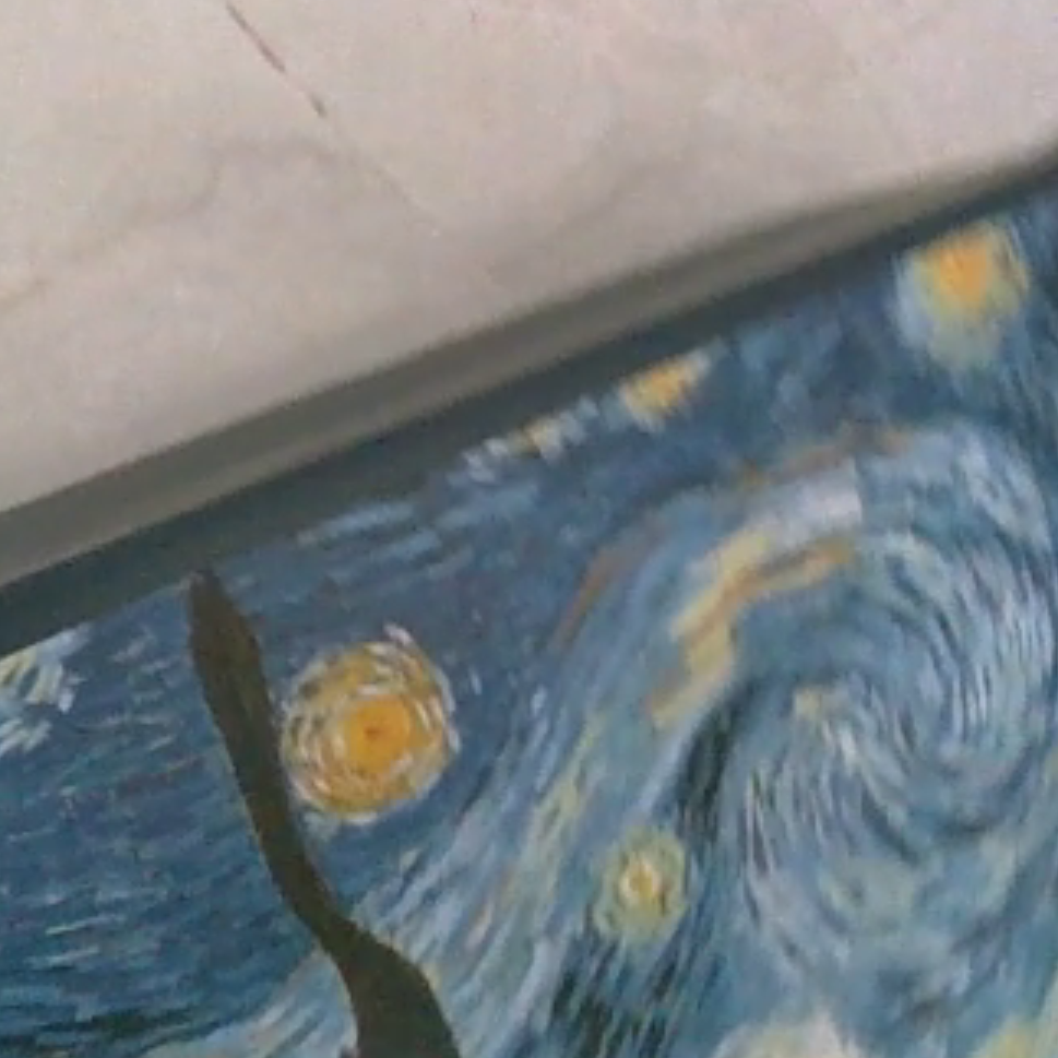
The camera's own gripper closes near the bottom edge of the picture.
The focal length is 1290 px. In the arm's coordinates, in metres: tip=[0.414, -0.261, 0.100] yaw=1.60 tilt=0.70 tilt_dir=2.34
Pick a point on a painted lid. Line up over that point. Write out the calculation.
Painted lid: pixel (758, 800)
Spot straight below the gripper: (480, 1024)
Offset right in the picture ≈ 0.025 m
Offset up in the picture ≈ 0.014 m
Picture right, in the arm's axes = (cos(yaw), sin(yaw)) = (cos(1.60), sin(1.60)) = (-0.029, 1.000)
Picture up, in the arm's axes = (-sin(yaw), cos(yaw)) = (-1.000, -0.029)
Move = offset right × picture right + offset up × picture up = 0.025 × (-0.029, 1.000) + 0.014 × (-1.000, -0.029) = (-0.015, 0.025) m
Goal = tip + move = (0.414, -0.261) + (-0.015, 0.025) = (0.399, -0.236) m
Distance to move = √((-0.015)² + 0.025²) = 0.029 m
Lined up to begin with (within 0.02 m)? 0.029 ≥ 0.02, so no
